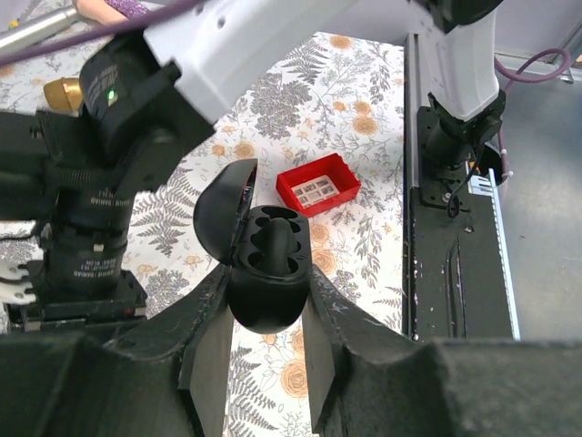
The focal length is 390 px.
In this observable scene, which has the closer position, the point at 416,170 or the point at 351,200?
the point at 351,200

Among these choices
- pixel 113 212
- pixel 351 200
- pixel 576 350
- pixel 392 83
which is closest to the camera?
pixel 576 350

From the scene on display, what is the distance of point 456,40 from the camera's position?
0.349 m

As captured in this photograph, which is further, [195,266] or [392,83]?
[392,83]

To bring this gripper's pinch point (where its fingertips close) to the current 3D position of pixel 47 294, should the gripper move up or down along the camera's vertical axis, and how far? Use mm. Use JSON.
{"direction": "down", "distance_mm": 36}

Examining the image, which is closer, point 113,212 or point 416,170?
point 113,212

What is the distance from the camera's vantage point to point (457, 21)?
304 millimetres

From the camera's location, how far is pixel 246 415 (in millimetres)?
405

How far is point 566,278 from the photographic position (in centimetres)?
53.2

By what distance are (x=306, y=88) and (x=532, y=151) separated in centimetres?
38.5

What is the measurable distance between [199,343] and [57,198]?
23.5 cm

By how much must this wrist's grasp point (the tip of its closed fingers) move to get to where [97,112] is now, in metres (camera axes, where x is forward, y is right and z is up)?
(0.092, -0.113, 0.087)

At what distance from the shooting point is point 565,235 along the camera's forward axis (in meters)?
0.569

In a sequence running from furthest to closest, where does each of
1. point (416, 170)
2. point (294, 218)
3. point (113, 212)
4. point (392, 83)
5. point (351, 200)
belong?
point (392, 83) → point (416, 170) → point (351, 200) → point (113, 212) → point (294, 218)

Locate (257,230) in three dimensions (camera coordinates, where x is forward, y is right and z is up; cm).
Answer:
(11.8, -1.0, -0.4)

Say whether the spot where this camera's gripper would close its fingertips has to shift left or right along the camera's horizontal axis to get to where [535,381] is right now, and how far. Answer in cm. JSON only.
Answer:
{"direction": "right", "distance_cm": 2.9}

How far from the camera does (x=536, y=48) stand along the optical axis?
0.782m

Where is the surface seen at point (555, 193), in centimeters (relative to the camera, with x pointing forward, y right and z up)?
(60.9, 40.1, 3.8)

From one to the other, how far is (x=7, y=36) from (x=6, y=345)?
801 mm

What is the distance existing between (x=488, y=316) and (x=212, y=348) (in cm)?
48.8

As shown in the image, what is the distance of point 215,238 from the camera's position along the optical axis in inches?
4.17

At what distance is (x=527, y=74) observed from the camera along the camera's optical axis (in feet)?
2.477

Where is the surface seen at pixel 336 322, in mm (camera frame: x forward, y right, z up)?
(88, 10, -23)

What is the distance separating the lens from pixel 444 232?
548 millimetres

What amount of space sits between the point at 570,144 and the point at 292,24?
63.3 centimetres

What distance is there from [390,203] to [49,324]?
1.458 feet

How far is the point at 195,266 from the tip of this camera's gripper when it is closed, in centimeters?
35.6
